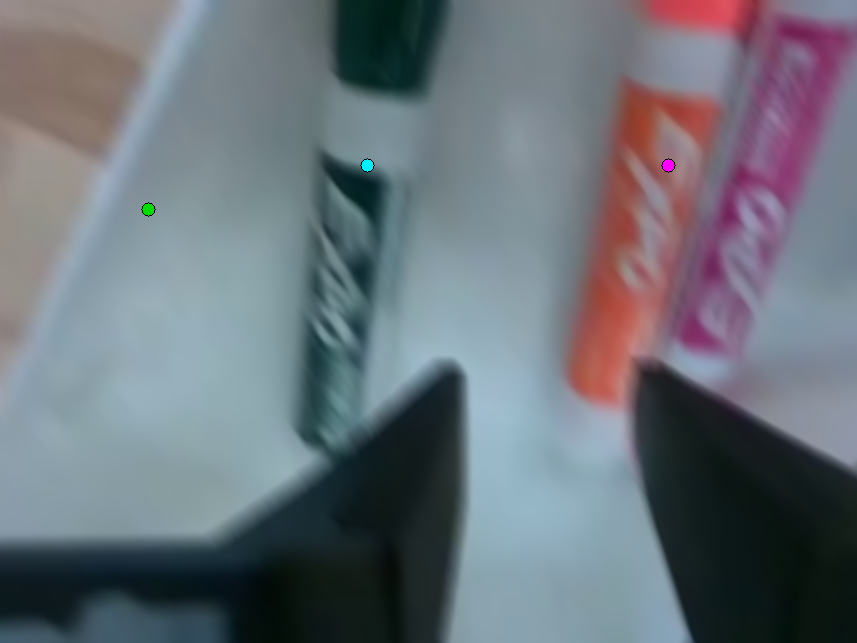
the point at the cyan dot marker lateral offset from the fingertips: 33 mm to the left
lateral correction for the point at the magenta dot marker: right
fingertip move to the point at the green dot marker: 80 mm to the left, 22 mm up, 35 mm forward
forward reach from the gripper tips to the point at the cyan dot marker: 22 mm
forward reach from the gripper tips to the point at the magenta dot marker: 22 mm
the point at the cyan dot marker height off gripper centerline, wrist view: 33 mm up
